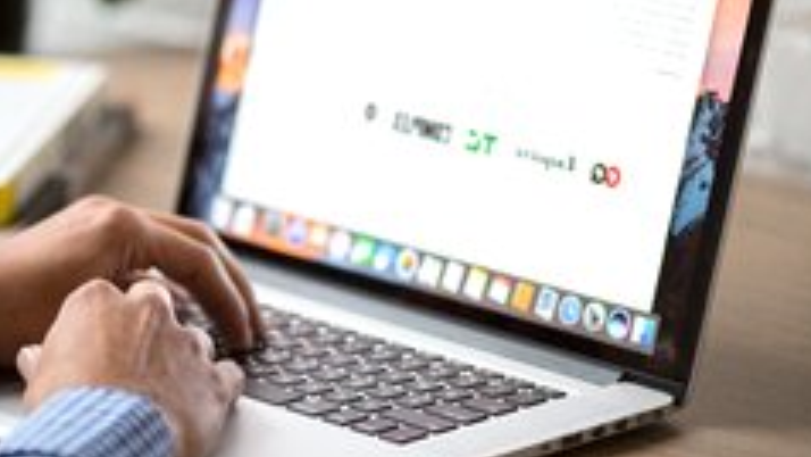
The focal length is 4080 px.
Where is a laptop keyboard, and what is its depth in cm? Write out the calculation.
Position in the image: (376, 383)
Opposite edges: (233, 356), (560, 397)
Size in pixels = √((560 - 233)² + (397 - 356)²) = 330 px
True size ≈ 15.9 cm
Depth = focal length · true size / size in pixels = 4080 · 15.9 / 330 = 196.6 cm
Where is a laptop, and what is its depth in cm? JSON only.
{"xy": [461, 148], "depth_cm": 203.9}
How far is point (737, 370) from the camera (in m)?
2.030
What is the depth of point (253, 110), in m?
2.116
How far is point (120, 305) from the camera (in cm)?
190.8
